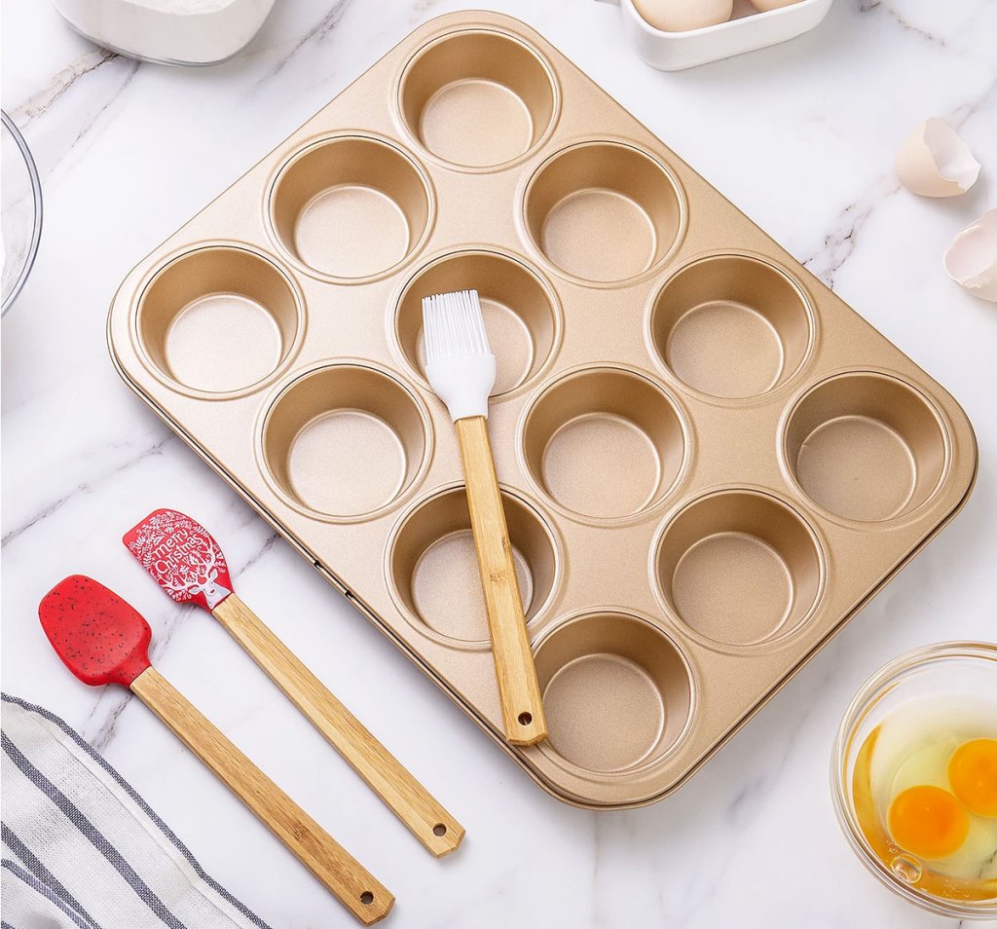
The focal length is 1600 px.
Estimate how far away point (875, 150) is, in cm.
81.4
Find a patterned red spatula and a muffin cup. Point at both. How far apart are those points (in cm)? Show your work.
Patterned red spatula: at (329, 716), depth ≈ 70.2 cm
Muffin cup: at (456, 569), depth ≈ 73.4 cm
Offset across the image ≈ 8.3 cm
Depth offset = 73.4 - 70.2 = 3.2 cm
Straight-line distance = √(offset across the image² + depth offset²) = √(8.3² + 3.2²) = 8.9 cm
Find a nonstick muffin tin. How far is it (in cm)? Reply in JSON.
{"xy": [599, 401], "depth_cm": 75.7}
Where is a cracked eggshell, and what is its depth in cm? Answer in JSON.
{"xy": [937, 161], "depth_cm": 79.9}
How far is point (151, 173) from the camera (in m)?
0.778
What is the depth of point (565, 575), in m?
0.703
